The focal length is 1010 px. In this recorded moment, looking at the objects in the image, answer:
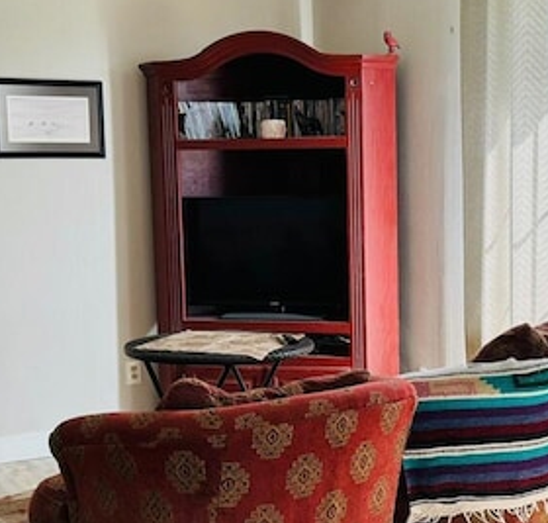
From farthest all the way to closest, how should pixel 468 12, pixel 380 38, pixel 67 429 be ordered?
pixel 380 38 → pixel 468 12 → pixel 67 429

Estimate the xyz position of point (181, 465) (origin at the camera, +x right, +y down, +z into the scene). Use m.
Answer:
(-0.21, 0.45, 2.23)

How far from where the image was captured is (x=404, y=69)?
4640 millimetres

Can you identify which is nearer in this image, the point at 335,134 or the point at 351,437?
the point at 351,437

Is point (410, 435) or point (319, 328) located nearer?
point (410, 435)

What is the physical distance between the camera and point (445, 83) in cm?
441

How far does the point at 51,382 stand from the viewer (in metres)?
4.53

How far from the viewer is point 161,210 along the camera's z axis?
15.1ft

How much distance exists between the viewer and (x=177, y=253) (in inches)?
181

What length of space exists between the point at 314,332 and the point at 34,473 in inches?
54.0

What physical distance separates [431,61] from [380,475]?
2.44 m

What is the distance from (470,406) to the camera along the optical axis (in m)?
2.79

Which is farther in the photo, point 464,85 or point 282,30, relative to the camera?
point 282,30

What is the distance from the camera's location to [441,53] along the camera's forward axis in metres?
4.44

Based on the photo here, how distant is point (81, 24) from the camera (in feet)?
14.7

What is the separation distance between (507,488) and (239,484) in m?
0.91

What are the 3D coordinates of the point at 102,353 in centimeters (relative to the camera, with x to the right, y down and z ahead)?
(-80, 43, 467)

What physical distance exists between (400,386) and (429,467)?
1.35 feet

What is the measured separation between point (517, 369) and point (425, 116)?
6.14 feet

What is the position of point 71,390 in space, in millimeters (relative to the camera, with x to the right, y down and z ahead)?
(-937, 599, 4583)

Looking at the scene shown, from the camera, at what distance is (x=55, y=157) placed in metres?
4.43

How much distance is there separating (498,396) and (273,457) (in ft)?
2.65

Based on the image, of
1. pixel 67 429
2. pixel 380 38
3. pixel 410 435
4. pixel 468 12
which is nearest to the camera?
pixel 67 429
